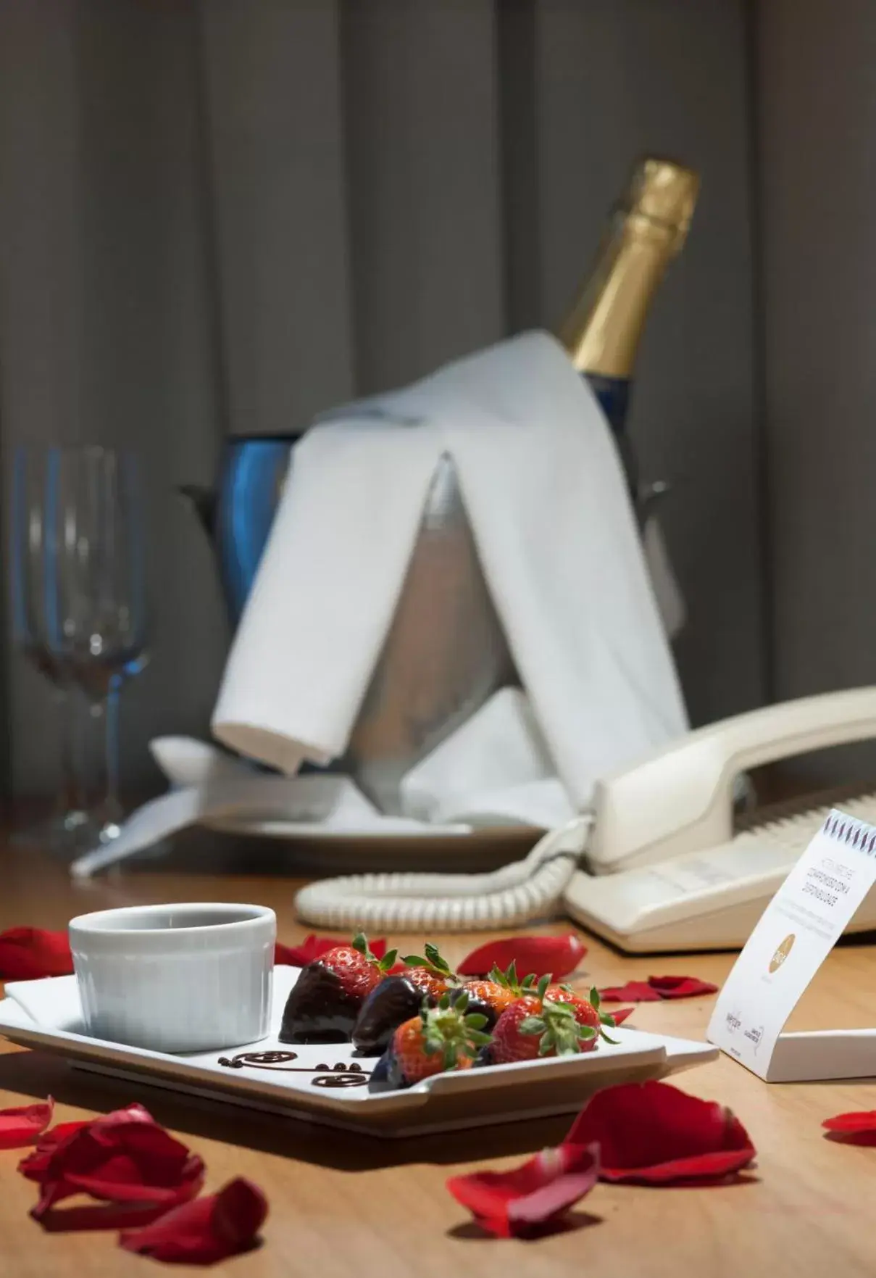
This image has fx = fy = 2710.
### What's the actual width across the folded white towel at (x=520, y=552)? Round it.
0.2m.

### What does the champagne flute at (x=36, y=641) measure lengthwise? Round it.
0.2m.

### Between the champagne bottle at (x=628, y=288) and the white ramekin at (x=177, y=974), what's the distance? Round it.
0.6m.

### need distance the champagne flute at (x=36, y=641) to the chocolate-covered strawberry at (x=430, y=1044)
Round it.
0.7m.

